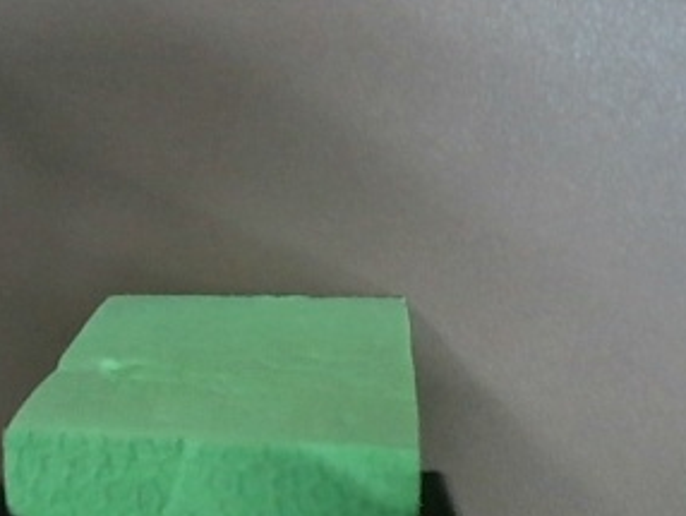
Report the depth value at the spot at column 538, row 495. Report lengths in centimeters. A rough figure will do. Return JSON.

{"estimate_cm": 19}

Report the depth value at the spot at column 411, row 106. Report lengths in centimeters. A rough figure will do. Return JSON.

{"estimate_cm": 17}

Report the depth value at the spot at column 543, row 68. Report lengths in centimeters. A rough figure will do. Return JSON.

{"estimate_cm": 17}

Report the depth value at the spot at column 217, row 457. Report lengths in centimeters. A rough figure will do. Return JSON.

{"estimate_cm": 12}

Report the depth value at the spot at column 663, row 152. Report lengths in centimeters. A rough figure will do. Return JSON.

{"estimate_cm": 17}

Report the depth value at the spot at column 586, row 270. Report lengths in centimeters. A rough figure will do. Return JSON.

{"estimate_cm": 18}

